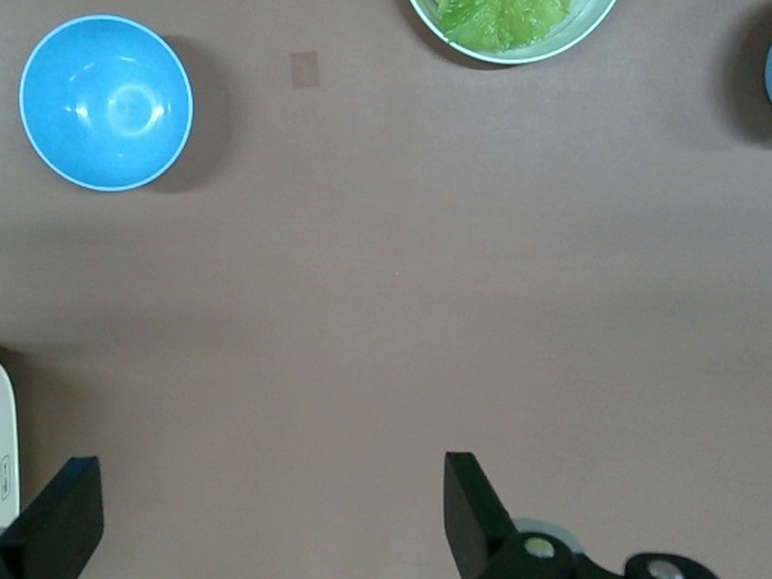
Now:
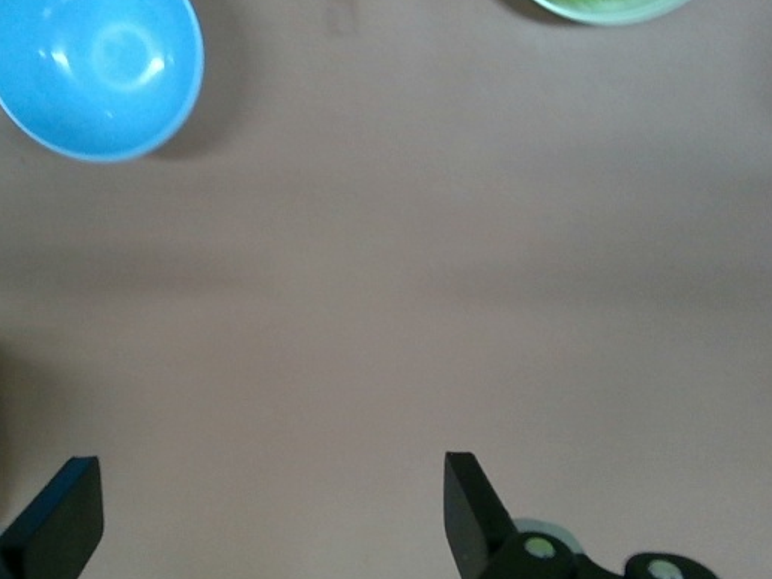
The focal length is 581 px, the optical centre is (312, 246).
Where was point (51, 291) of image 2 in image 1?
[73, 308]
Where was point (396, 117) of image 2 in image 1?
[355, 149]
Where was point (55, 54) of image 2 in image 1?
[79, 110]
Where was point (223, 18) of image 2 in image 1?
[210, 77]
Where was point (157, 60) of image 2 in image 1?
[158, 112]
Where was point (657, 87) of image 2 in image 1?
[572, 114]
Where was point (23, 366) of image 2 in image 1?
[48, 376]
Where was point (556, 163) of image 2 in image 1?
[494, 181]
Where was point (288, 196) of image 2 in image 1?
[270, 218]
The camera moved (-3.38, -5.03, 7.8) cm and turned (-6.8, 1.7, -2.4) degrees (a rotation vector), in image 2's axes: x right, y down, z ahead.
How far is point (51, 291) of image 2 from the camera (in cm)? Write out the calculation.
Same point in image 1: (73, 308)
Lens distortion: small
Without the rotation = (73, 308) rotated by (6.8, -1.7, 2.4) degrees = (53, 229)
Shift in y = 229 − 291 = -62 px
Pixels from centre = 229 − 246 = -17 px
Depth = (focal length × move down − pixels from centre × move ahead) ÷ shift = (581 × (-5.03) − (-17) × 7.8) ÷ (-62) = (-2922.43 − (-132.6)) ÷ (-62) = -2789.83 ÷ (-62) = 45.0 cm
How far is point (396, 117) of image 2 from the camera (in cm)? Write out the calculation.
Same point in image 1: (355, 149)
Lens distortion: small
Without the rotation = (355, 149) rotated by (6.8, -1.7, 2.4) degrees = (344, 78)
Shift in x = 344 − 396 = -52 px
Pixels from centre = 344 − 312 = 32 px
Depth = (focal length × move right − pixels from centre × move ahead) ÷ shift = (581 × (-3.38) − 32 × 7.8) ÷ (-52) = (-1963.78 − 249.6) ÷ (-52) = -2213.38 ÷ (-52) = 42.6 cm
